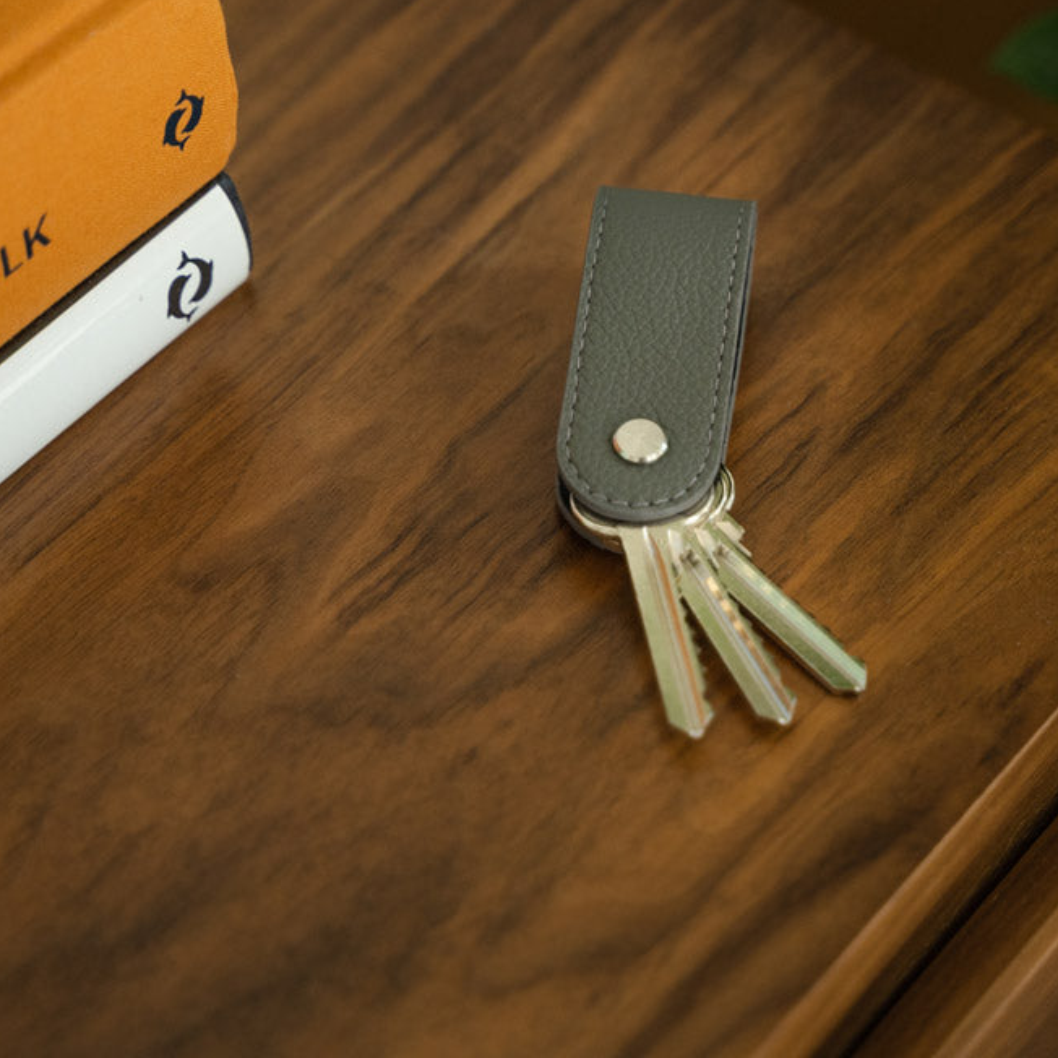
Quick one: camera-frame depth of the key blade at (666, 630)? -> 52.7 cm
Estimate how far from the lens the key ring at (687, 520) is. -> 53.6 cm
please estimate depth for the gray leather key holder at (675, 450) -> 53.5 cm
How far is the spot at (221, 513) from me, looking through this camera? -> 55.3 cm
